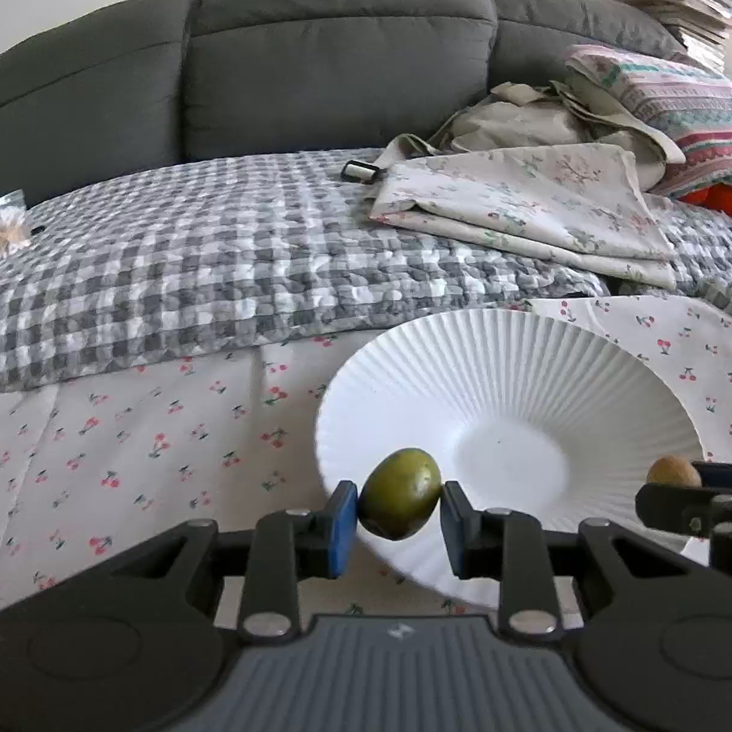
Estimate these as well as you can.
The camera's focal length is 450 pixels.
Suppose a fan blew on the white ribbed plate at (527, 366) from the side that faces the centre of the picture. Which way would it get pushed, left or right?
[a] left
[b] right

b

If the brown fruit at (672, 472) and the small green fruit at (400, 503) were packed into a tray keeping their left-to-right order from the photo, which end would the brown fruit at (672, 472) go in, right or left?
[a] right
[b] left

a

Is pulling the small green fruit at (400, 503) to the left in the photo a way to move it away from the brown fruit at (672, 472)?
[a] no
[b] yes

b

